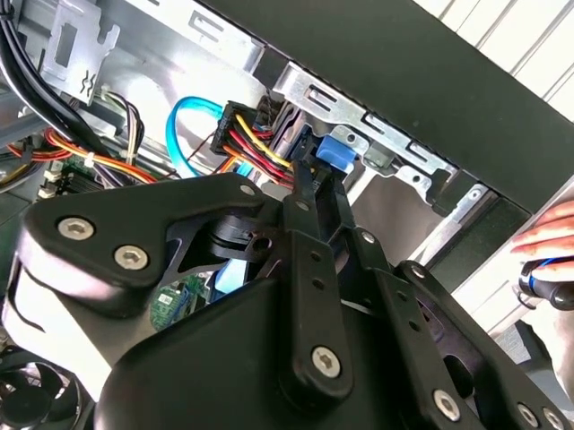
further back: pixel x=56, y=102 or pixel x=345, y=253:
Pixel x=56, y=102.
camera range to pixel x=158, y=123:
30.8 centimetres.
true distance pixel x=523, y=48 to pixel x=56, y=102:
33.5 centimetres.
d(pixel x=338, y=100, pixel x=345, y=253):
5.7 centimetres.
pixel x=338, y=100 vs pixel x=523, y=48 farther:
Pixel x=523, y=48.
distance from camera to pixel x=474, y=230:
15.3 centimetres.
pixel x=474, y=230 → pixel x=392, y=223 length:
8.6 centimetres.
